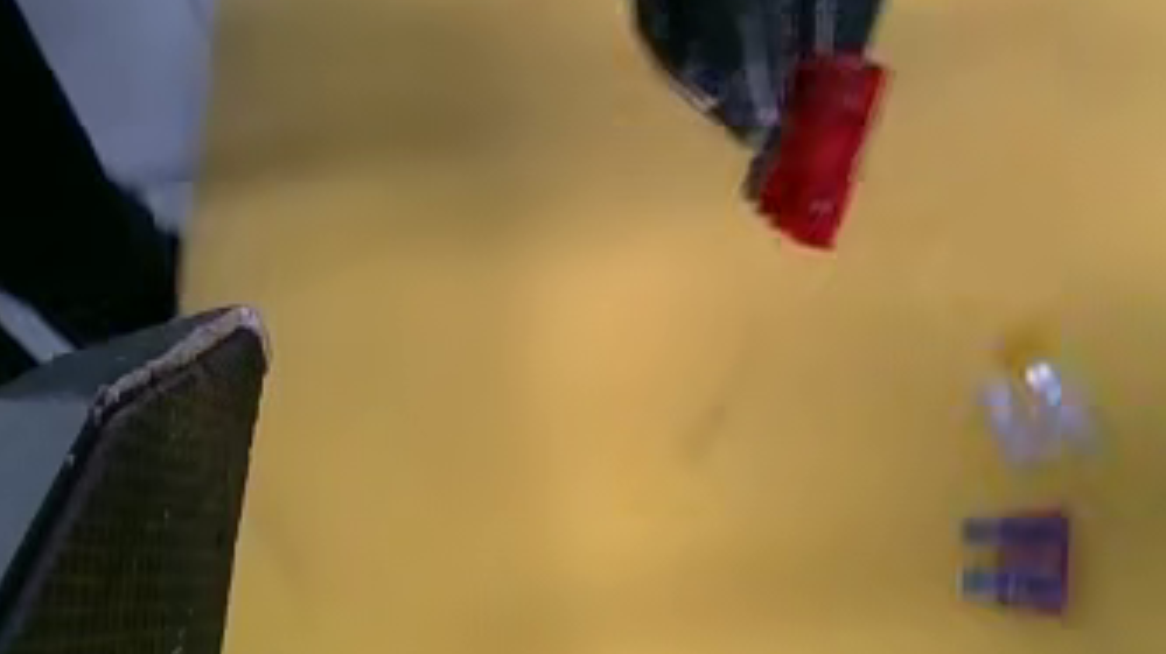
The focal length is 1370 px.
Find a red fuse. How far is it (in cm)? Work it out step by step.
Pixel: (810, 166)
Endpoints: (788, 236), (848, 57)
Size in the image = √((848 − 788)² + (236 − 57)²) = 189 px
Actual size ≈ 1.9 cm
Depth = focal length × actual size ÷ size in the image = 1370 × 1.9 ÷ 189 = 13.8 cm
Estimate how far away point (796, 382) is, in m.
0.281
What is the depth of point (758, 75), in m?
0.138
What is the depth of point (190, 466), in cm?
8.9
